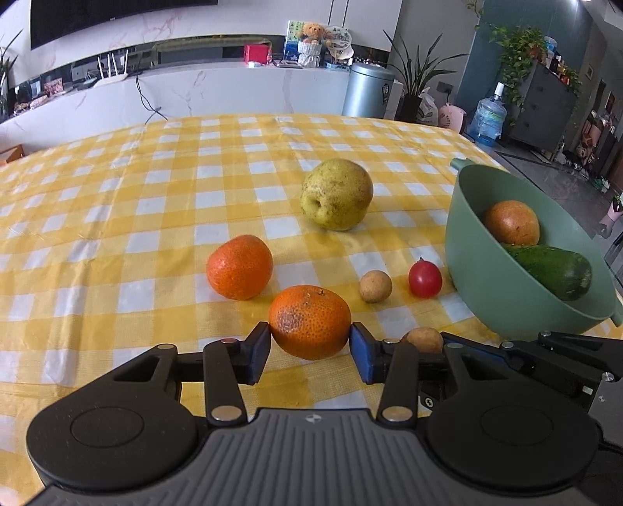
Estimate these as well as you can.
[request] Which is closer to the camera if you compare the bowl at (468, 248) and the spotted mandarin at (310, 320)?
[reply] The spotted mandarin
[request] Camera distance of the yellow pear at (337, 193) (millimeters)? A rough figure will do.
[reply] 221 mm
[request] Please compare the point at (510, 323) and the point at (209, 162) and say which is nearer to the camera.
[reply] The point at (510, 323)
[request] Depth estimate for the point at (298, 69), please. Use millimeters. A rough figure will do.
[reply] 1367 mm
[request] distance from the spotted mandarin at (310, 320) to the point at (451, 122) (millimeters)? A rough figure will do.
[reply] 2270 mm
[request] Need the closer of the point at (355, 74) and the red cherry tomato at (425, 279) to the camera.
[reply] The red cherry tomato at (425, 279)
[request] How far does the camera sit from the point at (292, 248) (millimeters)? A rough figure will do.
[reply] 240 mm
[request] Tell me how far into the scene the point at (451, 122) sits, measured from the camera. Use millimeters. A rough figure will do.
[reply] 1840 mm
